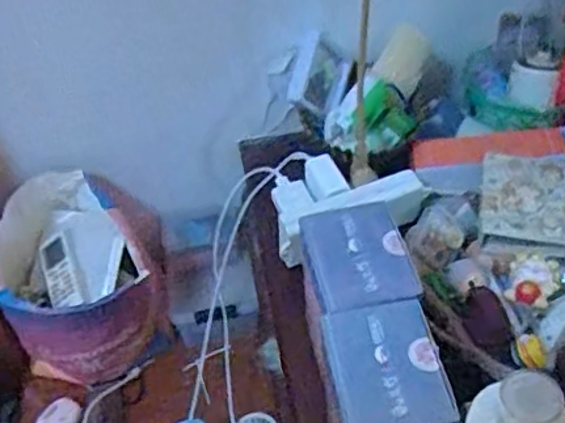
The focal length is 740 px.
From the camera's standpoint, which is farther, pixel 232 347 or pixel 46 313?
pixel 232 347

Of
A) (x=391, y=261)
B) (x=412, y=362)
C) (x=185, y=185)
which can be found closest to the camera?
(x=412, y=362)

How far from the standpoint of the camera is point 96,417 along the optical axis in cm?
104.4

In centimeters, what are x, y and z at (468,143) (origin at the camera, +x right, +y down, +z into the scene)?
(21.9, -8.0, 86.9)

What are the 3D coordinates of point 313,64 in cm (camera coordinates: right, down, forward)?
(4.0, -18.4, 93.2)

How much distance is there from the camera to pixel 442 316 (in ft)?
2.308

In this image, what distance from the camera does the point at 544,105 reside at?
92.8cm

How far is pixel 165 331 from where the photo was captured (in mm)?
1044

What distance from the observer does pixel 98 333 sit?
931mm

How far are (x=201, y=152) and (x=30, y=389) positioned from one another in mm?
406

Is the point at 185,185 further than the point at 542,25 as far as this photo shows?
Yes

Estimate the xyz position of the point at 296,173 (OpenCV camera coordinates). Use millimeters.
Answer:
(18, -47, 911)

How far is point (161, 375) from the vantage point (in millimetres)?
1054

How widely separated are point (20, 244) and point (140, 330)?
0.189 metres

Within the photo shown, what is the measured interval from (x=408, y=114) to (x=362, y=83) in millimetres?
70

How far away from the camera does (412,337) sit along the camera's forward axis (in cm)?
57.2

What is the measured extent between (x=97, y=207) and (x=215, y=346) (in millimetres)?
255

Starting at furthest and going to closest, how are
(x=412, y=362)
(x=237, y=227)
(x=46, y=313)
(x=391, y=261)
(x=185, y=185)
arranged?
1. (x=185, y=185)
2. (x=237, y=227)
3. (x=46, y=313)
4. (x=391, y=261)
5. (x=412, y=362)

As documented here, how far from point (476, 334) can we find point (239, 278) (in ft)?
1.330

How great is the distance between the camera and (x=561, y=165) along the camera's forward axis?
2.648ft

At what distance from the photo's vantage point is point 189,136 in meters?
1.070

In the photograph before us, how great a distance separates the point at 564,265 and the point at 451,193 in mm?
155

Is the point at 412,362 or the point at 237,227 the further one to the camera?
the point at 237,227
